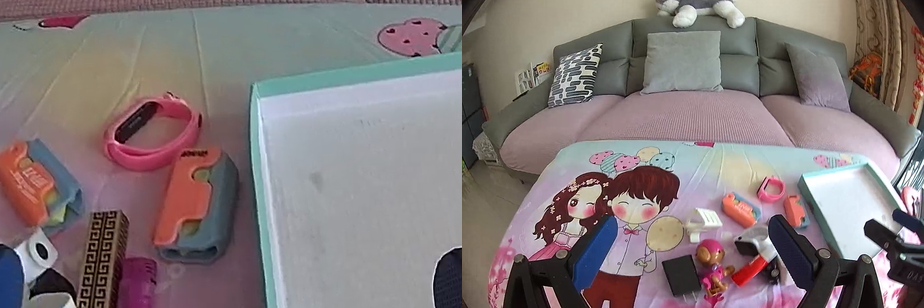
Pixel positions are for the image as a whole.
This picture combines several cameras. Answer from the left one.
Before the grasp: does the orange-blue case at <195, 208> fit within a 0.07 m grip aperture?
yes

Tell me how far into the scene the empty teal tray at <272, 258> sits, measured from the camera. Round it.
about 0.23 m

